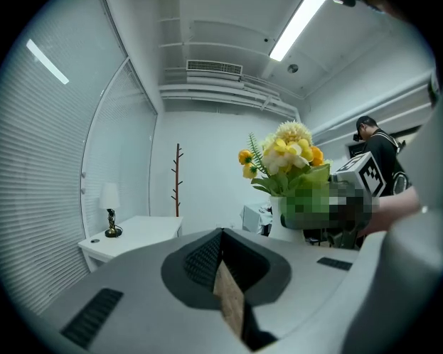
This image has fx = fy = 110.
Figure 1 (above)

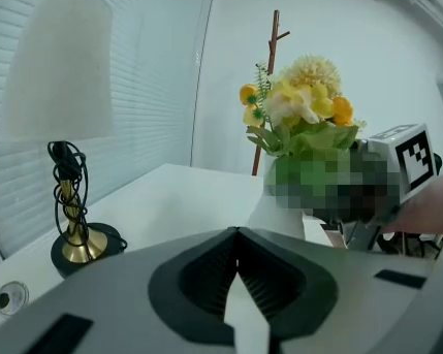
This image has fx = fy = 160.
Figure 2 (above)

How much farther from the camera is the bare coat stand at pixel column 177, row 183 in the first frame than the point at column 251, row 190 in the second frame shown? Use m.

0.59 meters

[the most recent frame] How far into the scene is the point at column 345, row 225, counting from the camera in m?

0.16 meters

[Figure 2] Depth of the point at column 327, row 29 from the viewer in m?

0.65 meters

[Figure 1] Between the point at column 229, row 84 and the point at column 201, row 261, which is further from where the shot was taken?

the point at column 229, row 84

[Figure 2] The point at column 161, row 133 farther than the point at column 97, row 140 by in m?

0.33 meters

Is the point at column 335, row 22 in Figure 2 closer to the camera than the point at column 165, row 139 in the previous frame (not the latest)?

yes

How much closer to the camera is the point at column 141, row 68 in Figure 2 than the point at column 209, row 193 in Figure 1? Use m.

1.13 meters

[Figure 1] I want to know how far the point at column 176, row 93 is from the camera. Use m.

1.12 meters

